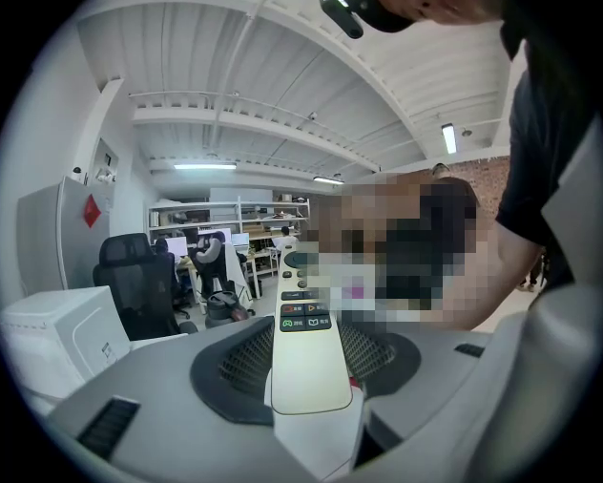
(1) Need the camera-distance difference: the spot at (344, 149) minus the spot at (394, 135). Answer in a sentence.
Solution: Measured from the camera, the spot at (344, 149) sits behind the spot at (394, 135) by 0.71 m.
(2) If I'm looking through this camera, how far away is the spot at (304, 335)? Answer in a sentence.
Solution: The depth at the spot at (304, 335) is 0.09 m.
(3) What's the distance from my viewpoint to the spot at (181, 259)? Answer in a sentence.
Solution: Along the camera's viewing axis, the spot at (181, 259) is 1.91 m out.
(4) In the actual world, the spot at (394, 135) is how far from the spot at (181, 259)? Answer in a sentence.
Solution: The distance from the spot at (394, 135) to the spot at (181, 259) is 4.49 m.
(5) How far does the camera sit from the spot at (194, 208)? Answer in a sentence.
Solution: The spot at (194, 208) lies at roughly 2.72 m from the camera.
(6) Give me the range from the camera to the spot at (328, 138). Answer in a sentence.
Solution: The spot at (328, 138) is at a depth of 2.49 m.
